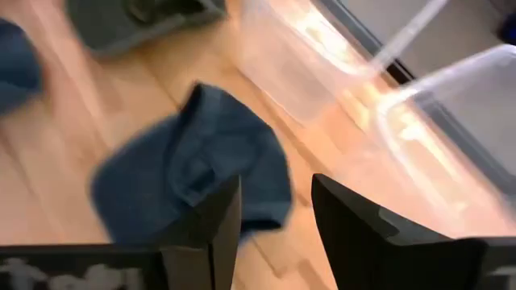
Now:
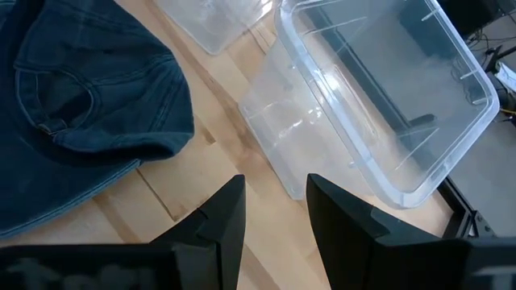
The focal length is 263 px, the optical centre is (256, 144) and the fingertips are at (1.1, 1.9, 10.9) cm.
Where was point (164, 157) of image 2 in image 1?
[272, 227]
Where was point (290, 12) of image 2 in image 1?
[386, 115]
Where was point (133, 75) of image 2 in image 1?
[246, 152]
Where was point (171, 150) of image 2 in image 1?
[278, 221]
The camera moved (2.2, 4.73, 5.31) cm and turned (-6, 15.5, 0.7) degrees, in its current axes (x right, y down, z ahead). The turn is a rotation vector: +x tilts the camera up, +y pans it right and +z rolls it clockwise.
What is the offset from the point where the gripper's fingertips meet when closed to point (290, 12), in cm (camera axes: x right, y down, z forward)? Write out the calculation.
Same point in image 1: (386, 115)
Lens distortion: small
Without the rotation = (386, 115) rotated by (6, -15.5, -0.7) degrees = (307, 89)
Disparity in y = 89 - 12 = 77 px
Pixels from centre = 89 - 144 = -55 px
Depth = (focal length × move down - pixels from centre × move ahead) / disparity = (263 × 4.73 - (-55) × 5.31) / 77 = (1243.99 - (-292.05)) / 77 = 1536.04 / 77 = 19.9 cm
Right of the camera = (x - centre x) × depth / focal length = (290 - 256) × 19.9 / 263 = 2.6 cm
Down from the camera = (y - centre y) × depth / focal length = (12 - 144) × 19.9 / 263 = -10.0 cm
Offset = (right, down, depth) - fingertips = (2.6, -10.0, 19.9) - (1.1, 1.9, 10.9) = (1.5, -11.9, 9.0) cm
Is that point where the fingertips would close? no
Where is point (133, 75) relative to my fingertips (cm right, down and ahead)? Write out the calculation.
Same point in image 1: (246, 152)
Lens distortion: small
Without the rotation = (246, 152) rotated by (6, -15.5, -0.7) degrees = (172, 125)
Disparity in y = 125 - 75 = 50 px
Pixels from centre = 125 - 144 = -19 px
Depth = (focal length × move down - pixels from centre × move ahead) / disparity = (263 × 4.73 - (-19) × 5.31) / 50 = (1243.99 - (-100.89)) / 50 = 1344.88 / 50 = 26.9 cm
Right of the camera ≈ -12.7 cm
Down from the camera ≈ -7.1 cm
Offset = (right, down, depth) - fingertips = (-12.7, -7.1, 26.9) - (1.1, 1.9, 10.9) = (-13.8, -9.0, 16.0) cm
Is that point where the fingertips would close? no
